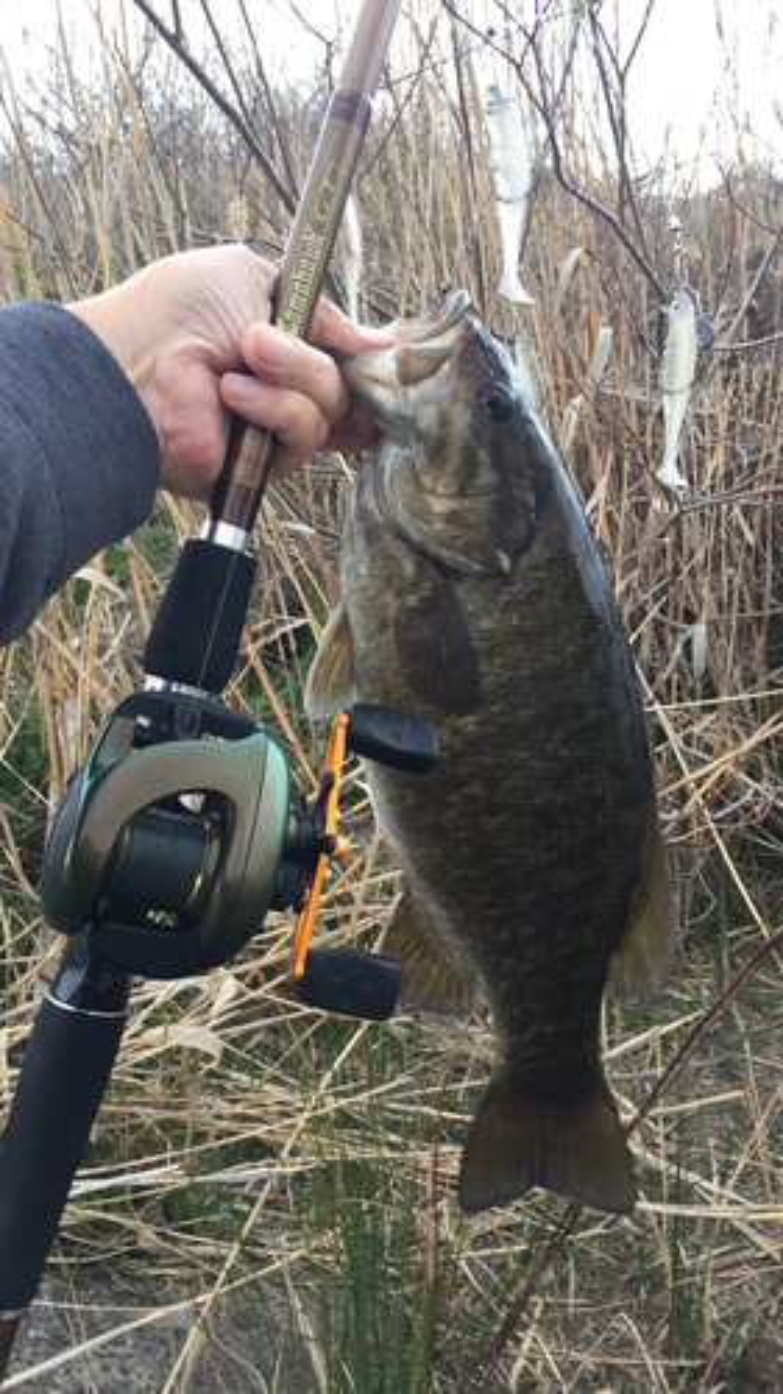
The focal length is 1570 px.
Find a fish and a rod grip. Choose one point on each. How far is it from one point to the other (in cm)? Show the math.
Fish: pixel (505, 762), depth ≈ 51.7 cm
Rod grip: pixel (202, 617), depth ≈ 48.0 cm
Offset across the image ≈ 10.6 cm
Depth offset = 51.7 - 48.0 = 3.7 cm
Straight-line distance = √(offset across the image² + depth offset²) = √(10.6² + 3.7²) = 11.2 cm
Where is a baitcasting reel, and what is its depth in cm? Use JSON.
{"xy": [213, 843], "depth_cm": 42.3}
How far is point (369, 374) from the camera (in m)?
0.53
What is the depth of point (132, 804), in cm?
41.3
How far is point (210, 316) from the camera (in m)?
0.53
